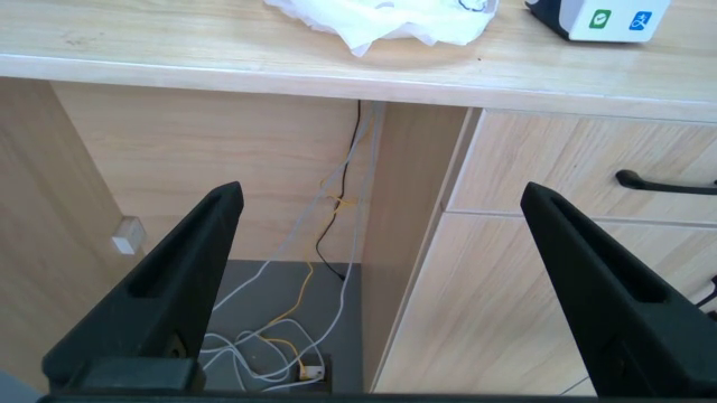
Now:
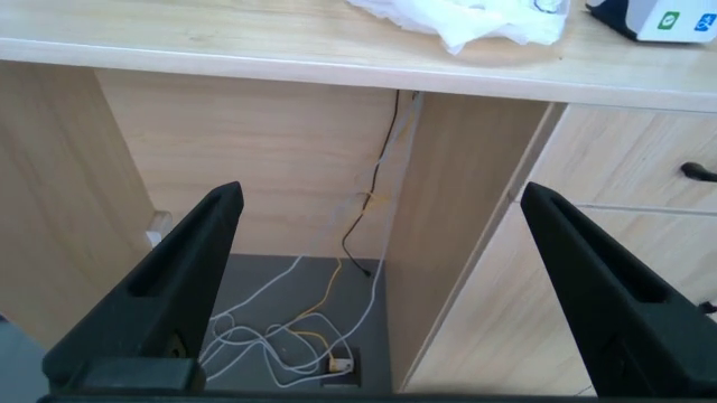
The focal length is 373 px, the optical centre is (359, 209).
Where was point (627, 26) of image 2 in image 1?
[560, 25]
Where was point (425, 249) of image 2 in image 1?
[385, 255]
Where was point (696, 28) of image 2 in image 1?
[631, 27]
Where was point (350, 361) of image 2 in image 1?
[321, 368]
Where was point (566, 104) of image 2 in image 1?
[481, 109]
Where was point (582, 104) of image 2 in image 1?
[495, 109]
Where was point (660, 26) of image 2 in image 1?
[592, 25]
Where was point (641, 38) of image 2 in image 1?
[573, 38]
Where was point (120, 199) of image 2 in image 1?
[79, 205]
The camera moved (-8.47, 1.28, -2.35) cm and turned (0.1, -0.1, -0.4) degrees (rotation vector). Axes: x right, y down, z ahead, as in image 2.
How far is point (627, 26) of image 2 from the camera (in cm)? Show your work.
In image 1: (560, 25)
Lens distortion: small
Without the rotation = (560, 25) rotated by (-0.1, 0.1, 0.4) degrees = (562, 27)
Shift in x = 562 − 627 = -65 px
Pixels from centre = 562 − 359 = 203 px
Depth = (focal length × move right − pixels from centre × move ahead) ÷ shift = (373 × (-8.47) − 203 × (-2.35)) ÷ (-65) = (-3159.31 − (-477.05)) ÷ (-65) = -2682.26 ÷ (-65) = 41.3 cm
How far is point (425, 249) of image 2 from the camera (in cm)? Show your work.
In image 1: (385, 255)
Lens distortion: small
Without the rotation = (385, 255) rotated by (-0.1, 0.1, 0.4) degrees = (385, 256)
Shift in x = 385 − 425 = -40 px
Pixels from centre = 385 − 359 = 26 px
Depth = (focal length × move right − pixels from centre × move ahead) ÷ shift = (373 × (-8.47) − 26 × (-2.35)) ÷ (-40) = (-3159.31 − (-61.1)) ÷ (-40) = -3098.21 ÷ (-40) = 77.5 cm
